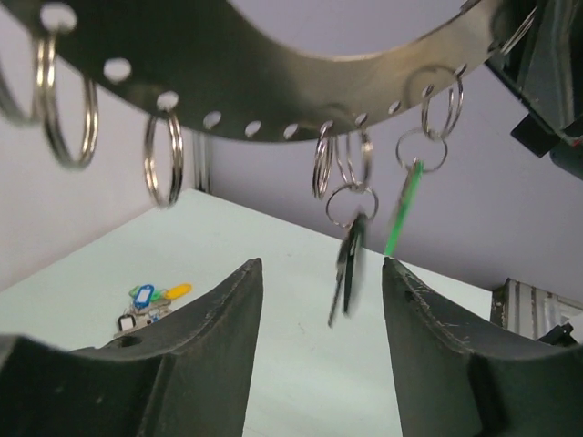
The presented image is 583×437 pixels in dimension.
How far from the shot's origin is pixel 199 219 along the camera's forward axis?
0.84 metres

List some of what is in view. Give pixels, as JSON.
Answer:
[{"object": "dark key", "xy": [349, 264]}]

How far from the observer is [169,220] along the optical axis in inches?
32.65

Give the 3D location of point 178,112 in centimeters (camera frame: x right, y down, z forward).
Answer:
(-2.3, -2.2, 8.3)

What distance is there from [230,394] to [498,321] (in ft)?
2.29

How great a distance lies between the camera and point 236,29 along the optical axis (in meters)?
0.07

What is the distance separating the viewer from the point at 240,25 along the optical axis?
2.86 inches

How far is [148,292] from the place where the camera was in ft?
2.10

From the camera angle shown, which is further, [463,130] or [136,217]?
[136,217]

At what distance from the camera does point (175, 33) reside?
2.71 inches

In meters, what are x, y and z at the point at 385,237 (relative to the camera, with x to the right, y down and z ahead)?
(0.204, 0.040, 0.832)

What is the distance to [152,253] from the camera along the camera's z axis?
0.73 meters

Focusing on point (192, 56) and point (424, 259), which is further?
point (424, 259)

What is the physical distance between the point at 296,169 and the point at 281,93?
2.571 feet

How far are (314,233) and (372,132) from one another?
0.788 ft

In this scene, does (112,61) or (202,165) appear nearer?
(112,61)

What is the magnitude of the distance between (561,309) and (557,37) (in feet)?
2.48

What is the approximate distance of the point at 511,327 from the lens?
0.64m
